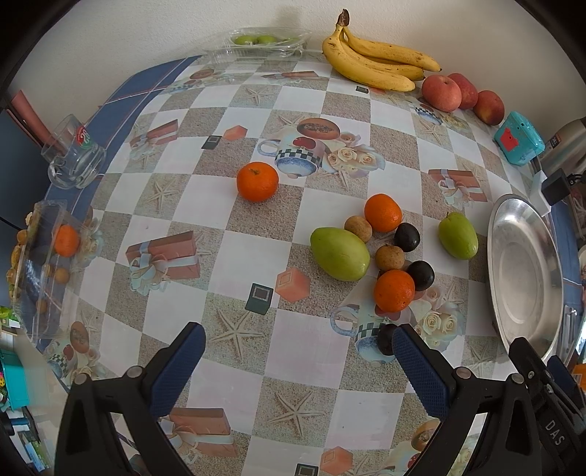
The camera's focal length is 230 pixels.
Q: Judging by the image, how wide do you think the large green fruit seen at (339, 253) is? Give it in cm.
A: About 5.2 cm
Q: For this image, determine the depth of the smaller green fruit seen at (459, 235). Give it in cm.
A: About 17.3 cm
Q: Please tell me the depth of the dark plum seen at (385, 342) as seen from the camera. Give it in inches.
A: About 6.6 in
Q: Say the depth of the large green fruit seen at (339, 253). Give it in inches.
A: About 6.6 in
